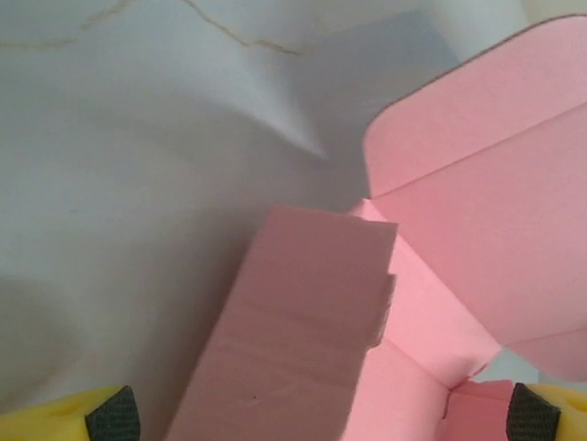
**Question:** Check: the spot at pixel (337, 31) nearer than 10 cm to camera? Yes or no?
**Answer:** No

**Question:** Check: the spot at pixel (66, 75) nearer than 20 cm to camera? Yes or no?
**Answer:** Yes

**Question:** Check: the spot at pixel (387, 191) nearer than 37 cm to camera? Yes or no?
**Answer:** Yes

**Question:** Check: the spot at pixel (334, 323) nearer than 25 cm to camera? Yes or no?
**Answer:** Yes

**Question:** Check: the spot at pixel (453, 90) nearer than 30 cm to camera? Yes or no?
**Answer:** Yes

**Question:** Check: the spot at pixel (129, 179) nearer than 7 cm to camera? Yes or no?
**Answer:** No

